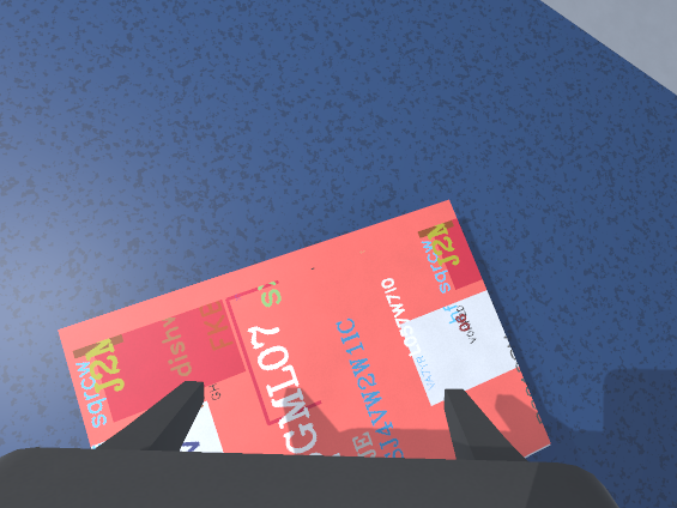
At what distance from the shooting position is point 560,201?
0.291 m

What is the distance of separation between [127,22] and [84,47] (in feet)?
0.090

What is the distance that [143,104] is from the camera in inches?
10.42

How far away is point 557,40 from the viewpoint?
1.037 feet

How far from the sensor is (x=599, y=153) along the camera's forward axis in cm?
30.3

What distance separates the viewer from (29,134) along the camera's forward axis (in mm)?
253

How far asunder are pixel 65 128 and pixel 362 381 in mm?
199

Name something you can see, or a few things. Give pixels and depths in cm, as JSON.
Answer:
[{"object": "book", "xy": [316, 350], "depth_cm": 22.2}]

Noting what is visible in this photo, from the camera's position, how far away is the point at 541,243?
284 millimetres

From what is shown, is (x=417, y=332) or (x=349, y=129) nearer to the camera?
(x=417, y=332)

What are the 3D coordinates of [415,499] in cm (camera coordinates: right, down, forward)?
(1.2, 3.8, 7.6)

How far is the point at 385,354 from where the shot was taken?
0.743 ft

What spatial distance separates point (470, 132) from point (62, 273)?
0.236 m

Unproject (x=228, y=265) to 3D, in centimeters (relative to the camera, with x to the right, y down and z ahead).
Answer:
(-5.7, 0.6, 25.4)

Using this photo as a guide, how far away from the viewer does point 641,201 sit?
300 mm

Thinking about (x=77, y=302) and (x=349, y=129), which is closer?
(x=77, y=302)

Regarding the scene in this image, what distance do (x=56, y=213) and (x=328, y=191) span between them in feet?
0.453

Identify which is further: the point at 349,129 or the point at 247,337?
the point at 349,129
